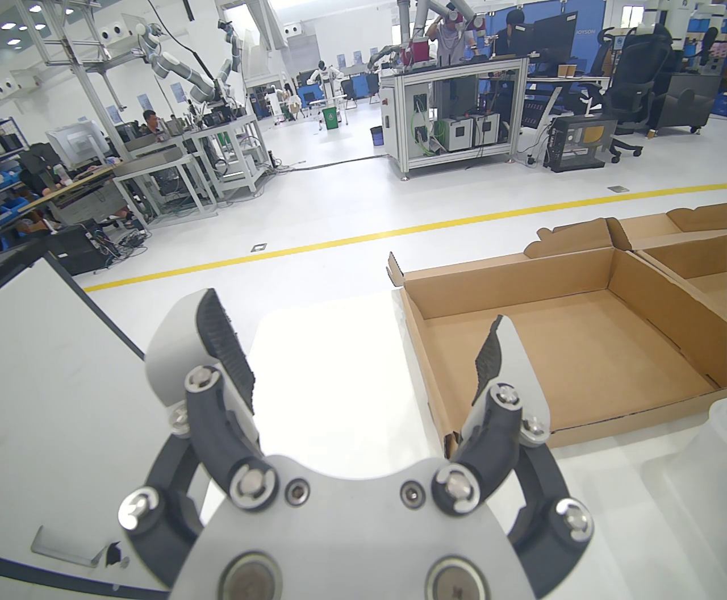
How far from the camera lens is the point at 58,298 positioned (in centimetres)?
37.2

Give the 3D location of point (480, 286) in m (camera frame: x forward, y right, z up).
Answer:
(0.395, 0.184, 0.026)

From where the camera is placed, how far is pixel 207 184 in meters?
3.221

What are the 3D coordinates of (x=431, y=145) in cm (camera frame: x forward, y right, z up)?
(281.7, 80.8, 167.7)

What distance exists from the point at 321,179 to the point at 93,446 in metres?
3.495

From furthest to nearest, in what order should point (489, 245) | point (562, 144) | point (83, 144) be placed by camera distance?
point (83, 144), point (562, 144), point (489, 245)

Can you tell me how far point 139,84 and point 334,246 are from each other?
20.119 ft

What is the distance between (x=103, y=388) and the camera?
16.17 inches

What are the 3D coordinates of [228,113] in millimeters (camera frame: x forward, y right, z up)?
(3098, -1489, 2247)

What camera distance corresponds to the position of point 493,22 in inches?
113.44

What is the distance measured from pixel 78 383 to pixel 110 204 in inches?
147.60

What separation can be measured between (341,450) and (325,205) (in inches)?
106.73

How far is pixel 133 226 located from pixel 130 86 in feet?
12.702

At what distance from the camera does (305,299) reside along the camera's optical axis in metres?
1.660

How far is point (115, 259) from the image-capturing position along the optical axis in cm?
263.9

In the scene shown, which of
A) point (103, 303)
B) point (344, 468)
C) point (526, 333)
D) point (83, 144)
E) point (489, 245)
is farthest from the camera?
point (83, 144)

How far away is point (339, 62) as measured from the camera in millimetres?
5616

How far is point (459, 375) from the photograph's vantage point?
329 mm

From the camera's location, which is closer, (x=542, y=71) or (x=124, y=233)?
(x=542, y=71)

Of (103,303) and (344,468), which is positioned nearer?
(344,468)

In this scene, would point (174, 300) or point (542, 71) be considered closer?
point (174, 300)

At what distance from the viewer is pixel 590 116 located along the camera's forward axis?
2231 millimetres

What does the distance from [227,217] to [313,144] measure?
290.1 centimetres
